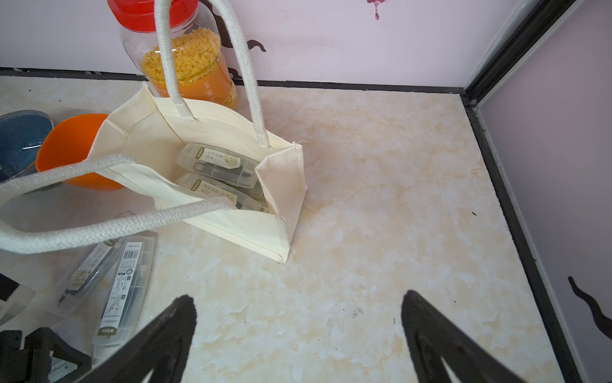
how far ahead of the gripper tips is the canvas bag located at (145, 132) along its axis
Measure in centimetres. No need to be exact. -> Something like 23 cm.
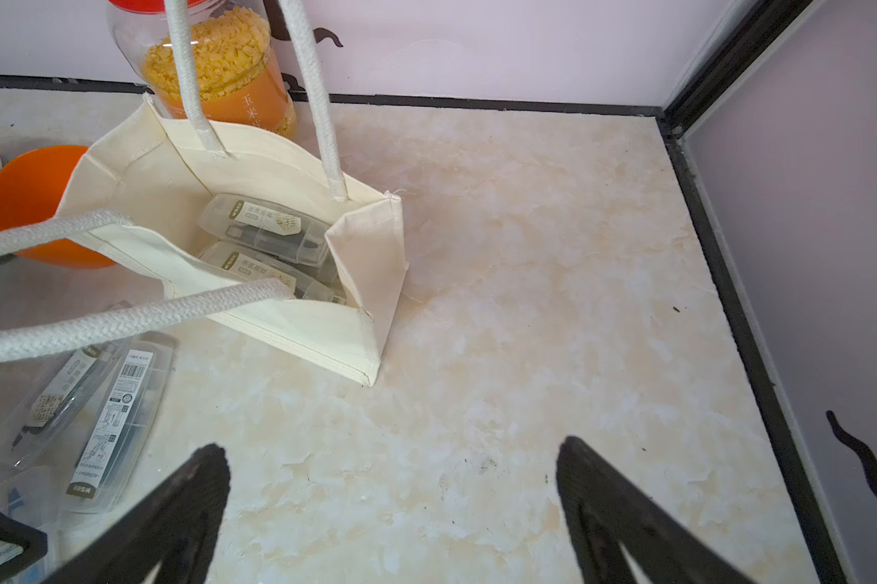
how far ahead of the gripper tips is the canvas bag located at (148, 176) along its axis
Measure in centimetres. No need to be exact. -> Something like 23 cm.
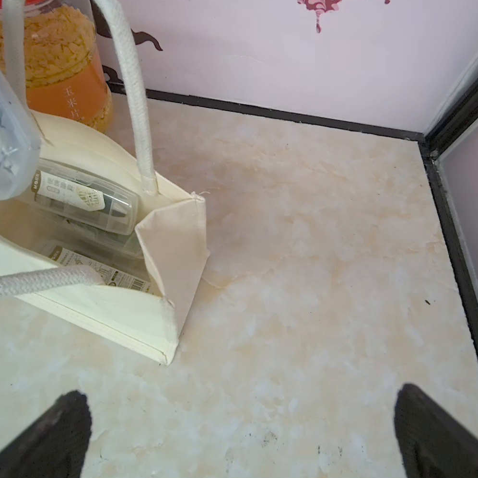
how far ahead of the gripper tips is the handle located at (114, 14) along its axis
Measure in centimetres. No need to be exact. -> Something like 14 cm.
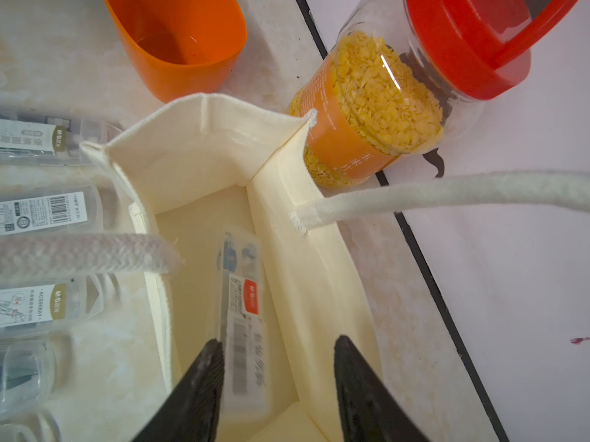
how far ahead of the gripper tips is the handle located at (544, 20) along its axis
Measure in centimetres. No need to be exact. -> Something like 11 cm.
